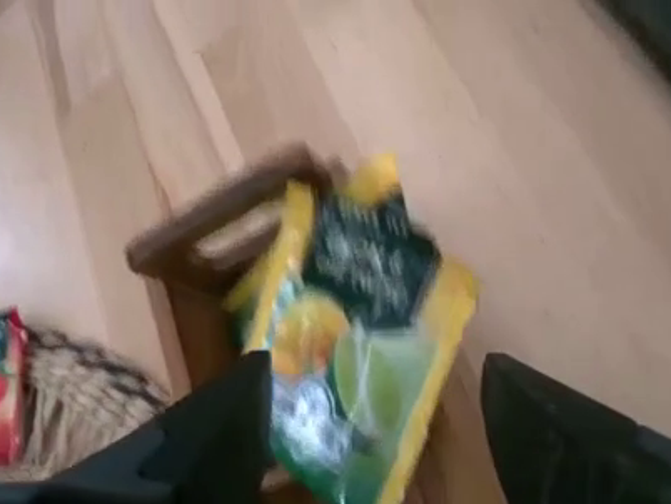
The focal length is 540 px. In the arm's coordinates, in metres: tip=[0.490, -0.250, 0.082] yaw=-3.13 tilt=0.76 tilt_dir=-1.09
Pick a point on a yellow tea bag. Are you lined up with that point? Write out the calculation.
Yellow tea bag: at (356, 341)
Going straight down, the gripper lands at: (404, 399)
Gap right in the image ≈ -0.011 m
Gap up in the image ≈ 0.015 m
Image right, in the arm's axes = (cos(yaw), sin(yaw)) = (cos(-3.13), sin(-3.13)) = (-1.000, -0.012)
Image up, in the arm's axes = (-sin(yaw), cos(yaw)) = (0.012, -1.000)
Move = gap right · image right + gap up · image up = -0.011 · (-1.000, -0.012) + 0.015 · (0.012, -1.000) = (0.011, -0.015) m
Goal = tip + move = (0.490, -0.250) + (0.011, -0.015) = (0.501, -0.265) m
Distance to move = √(0.011² + (-0.015)²) = 0.019 m
Lined up (within 0.02 m)? 0.019 < 0.02, so yes
